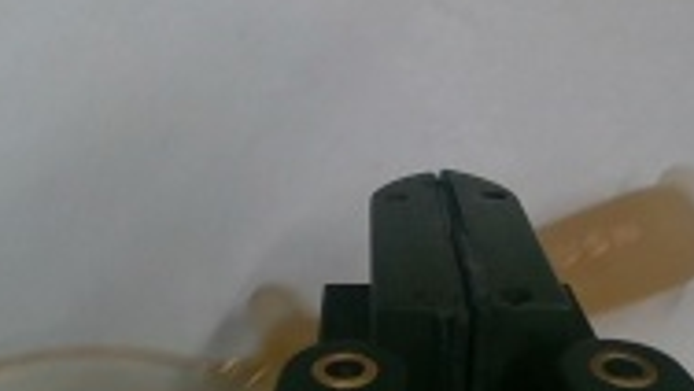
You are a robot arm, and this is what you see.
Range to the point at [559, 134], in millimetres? 159 mm
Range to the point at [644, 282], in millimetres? 129 mm
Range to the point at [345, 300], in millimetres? 87 mm
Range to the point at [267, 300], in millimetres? 138 mm
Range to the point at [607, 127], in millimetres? 160 mm
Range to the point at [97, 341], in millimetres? 133 mm
